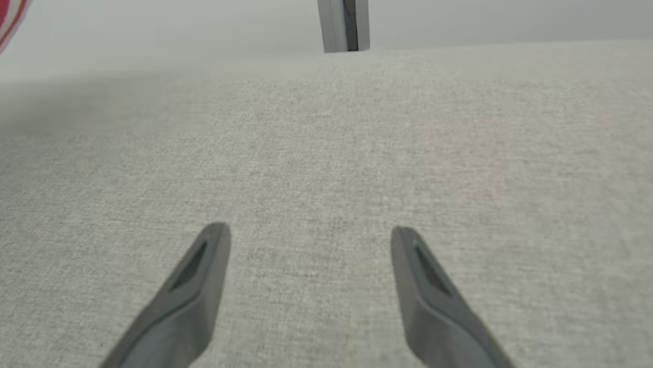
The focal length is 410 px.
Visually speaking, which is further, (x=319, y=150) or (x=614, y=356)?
(x=319, y=150)

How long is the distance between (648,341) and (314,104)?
198mm

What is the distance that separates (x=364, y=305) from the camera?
0.137 m

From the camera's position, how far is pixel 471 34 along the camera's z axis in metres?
0.596

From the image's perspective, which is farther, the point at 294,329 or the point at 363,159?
the point at 363,159

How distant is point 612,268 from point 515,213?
3.7 cm

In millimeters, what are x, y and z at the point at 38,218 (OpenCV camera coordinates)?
(-145, 17, 199)

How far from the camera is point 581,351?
0.384 feet

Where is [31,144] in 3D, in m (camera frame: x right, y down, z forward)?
(-0.198, -0.027, 0.269)

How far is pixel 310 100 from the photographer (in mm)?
263

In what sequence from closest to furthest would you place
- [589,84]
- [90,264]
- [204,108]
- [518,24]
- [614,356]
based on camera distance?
[614,356], [90,264], [589,84], [204,108], [518,24]

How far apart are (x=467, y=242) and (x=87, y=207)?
0.178m

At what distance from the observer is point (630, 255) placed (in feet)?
0.463

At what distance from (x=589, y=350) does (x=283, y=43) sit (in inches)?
23.89

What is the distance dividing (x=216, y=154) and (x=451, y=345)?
0.581 feet

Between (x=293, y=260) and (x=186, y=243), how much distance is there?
0.162 ft

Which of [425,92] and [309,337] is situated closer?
[309,337]

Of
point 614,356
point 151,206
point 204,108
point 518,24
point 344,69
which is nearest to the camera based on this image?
point 614,356

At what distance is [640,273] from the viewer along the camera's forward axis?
0.135 metres

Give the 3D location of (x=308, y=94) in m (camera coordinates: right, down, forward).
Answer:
(-0.013, -0.059, 0.272)

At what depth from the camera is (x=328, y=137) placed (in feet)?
0.729

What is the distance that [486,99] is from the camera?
238 mm

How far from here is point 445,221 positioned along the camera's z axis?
0.163 metres
